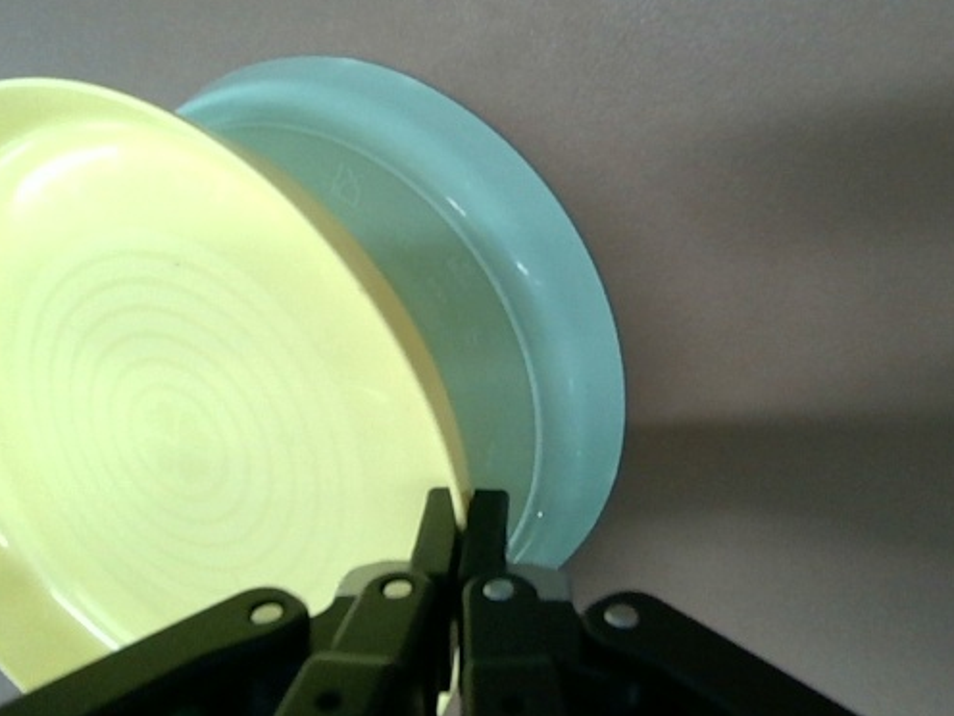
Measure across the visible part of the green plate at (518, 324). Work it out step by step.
Real size ~ 14.5 cm
Edge pixels: (296, 59), (613, 485)
Size in the image = sqrt((613 - 296)**2 + (485 - 59)**2) = 531 px
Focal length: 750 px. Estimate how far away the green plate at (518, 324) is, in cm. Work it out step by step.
Distance = focal length * real size / size in the image = 750 * 14.5 / 531 = 20.5 cm
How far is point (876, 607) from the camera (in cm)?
18.7
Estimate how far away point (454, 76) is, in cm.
18.9
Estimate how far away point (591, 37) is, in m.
0.174
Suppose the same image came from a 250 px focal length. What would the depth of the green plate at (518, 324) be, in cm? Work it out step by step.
Distance = focal length * real size / size in the image = 250 * 14.5 / 531 = 6.8 cm
